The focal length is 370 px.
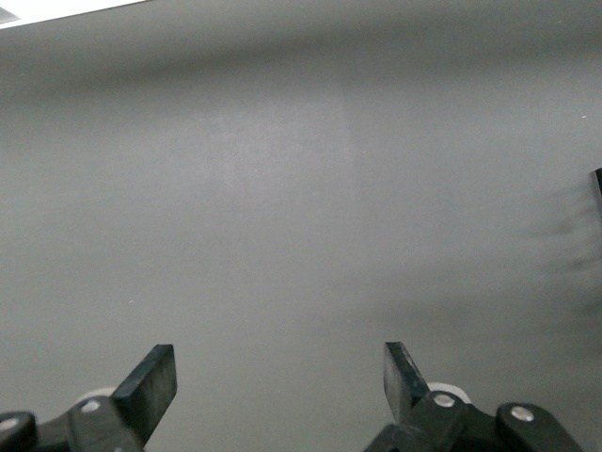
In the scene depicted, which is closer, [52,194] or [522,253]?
[522,253]

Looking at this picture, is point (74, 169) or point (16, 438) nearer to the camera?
point (16, 438)

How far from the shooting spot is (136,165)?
2.113ft

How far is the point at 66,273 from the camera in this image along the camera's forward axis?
0.679 m

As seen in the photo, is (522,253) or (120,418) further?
(522,253)

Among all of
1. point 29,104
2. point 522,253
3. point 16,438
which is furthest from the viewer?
point 29,104

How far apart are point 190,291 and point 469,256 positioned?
49.4cm

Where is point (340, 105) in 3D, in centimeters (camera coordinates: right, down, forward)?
(6.0, -20.6, 60.4)

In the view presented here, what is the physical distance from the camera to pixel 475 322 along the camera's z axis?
626mm

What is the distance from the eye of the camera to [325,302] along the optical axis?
2.114 ft

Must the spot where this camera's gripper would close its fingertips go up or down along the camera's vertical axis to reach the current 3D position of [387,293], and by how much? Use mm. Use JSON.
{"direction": "down", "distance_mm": 48}

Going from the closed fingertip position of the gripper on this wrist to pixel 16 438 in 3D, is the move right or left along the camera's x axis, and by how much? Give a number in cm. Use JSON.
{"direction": "left", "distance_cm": 6.4}

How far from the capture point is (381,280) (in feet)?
2.071

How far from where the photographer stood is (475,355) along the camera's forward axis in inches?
24.86

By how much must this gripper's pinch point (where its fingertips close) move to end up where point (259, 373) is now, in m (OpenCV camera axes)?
(-0.072, 0.202, 0.505)

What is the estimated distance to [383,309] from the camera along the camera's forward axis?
2.089 ft

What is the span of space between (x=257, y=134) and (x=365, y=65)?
0.691 ft

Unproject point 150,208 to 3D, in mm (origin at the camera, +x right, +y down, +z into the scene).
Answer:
(-274, -38, 651)

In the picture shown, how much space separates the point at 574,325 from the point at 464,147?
14.01 inches

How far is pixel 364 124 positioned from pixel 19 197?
64.2cm

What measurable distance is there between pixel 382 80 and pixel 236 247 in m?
0.373

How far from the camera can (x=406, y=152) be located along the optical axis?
0.604m

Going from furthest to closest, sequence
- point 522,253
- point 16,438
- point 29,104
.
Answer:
point 29,104, point 522,253, point 16,438

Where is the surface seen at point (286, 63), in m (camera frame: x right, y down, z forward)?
(-0.029, -0.276, 0.603)

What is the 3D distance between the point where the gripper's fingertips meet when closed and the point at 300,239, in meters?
0.473

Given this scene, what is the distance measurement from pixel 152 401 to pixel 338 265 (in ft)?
1.697

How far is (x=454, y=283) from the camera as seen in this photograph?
621 mm
